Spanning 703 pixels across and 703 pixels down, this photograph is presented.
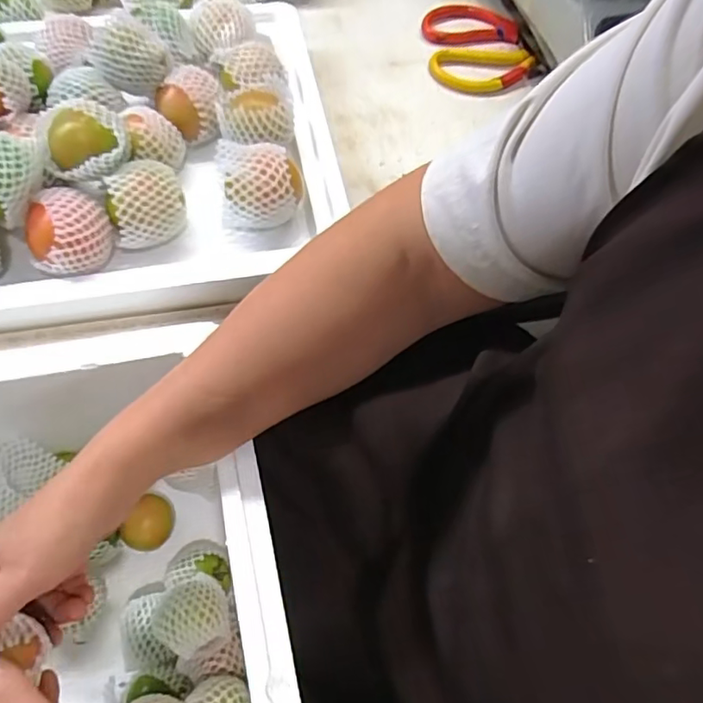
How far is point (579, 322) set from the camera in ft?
0.85

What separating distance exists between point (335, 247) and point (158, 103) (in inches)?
9.94

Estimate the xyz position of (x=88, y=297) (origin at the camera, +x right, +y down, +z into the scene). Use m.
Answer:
(-0.189, -0.039, 0.403)

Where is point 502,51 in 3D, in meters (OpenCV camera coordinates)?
(0.153, -0.307, 0.619)

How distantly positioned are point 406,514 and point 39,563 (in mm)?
284

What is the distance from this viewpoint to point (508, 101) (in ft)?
1.97

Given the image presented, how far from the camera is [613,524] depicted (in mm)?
214

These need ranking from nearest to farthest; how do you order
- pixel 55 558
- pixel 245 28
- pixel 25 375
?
pixel 55 558 → pixel 25 375 → pixel 245 28

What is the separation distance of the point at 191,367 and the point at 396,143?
331 millimetres

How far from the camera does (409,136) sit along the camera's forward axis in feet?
1.85

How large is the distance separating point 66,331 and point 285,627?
0.863ft

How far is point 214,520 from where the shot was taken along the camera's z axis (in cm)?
51.9

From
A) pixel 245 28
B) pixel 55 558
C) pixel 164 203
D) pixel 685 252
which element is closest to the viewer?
pixel 685 252

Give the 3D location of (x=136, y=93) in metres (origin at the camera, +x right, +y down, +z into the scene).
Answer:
(-0.180, -0.215, 0.479)

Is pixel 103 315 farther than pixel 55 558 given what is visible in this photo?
Yes

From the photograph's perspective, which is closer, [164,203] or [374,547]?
[164,203]

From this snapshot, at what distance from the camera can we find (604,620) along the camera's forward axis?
220 mm

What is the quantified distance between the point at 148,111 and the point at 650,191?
368 mm

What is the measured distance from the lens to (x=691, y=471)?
190mm

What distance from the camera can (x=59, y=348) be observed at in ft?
1.30

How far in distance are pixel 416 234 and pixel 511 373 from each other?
18.4 centimetres

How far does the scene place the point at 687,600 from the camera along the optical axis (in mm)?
184
